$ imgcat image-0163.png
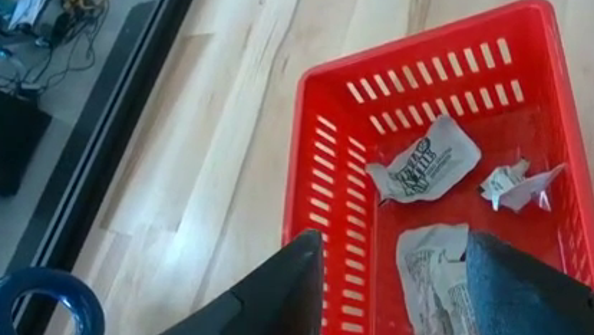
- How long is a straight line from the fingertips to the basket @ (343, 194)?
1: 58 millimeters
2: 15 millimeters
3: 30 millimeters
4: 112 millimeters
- 4: 112 millimeters
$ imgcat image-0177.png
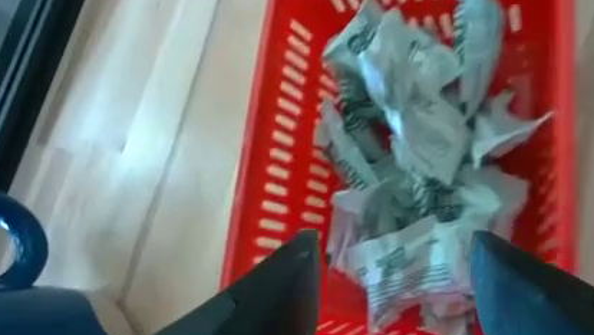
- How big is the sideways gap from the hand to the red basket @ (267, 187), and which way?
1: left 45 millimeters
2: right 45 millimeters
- 1: left 45 millimeters
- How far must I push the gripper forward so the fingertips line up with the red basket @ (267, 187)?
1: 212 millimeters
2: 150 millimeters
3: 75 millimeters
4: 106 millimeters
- 3: 75 millimeters
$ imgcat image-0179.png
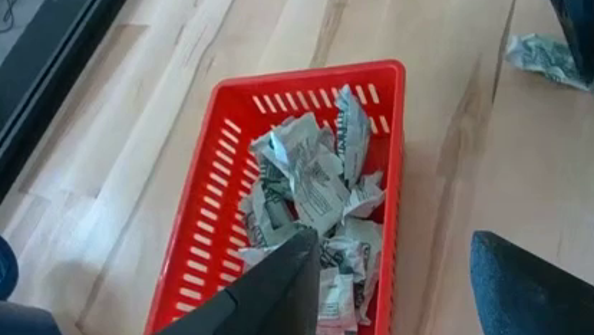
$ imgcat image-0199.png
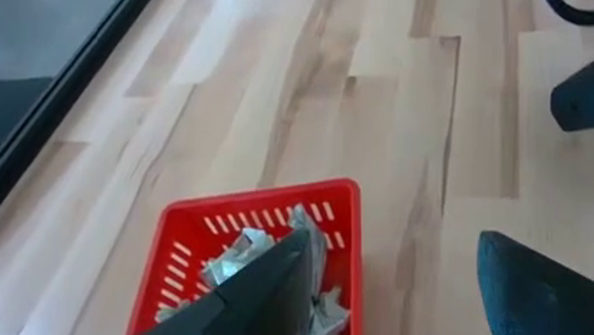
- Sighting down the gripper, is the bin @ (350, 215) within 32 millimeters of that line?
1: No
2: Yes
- 1: No
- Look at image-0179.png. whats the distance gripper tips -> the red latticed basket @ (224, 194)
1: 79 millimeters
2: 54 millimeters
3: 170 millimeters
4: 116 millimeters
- 3: 170 millimeters
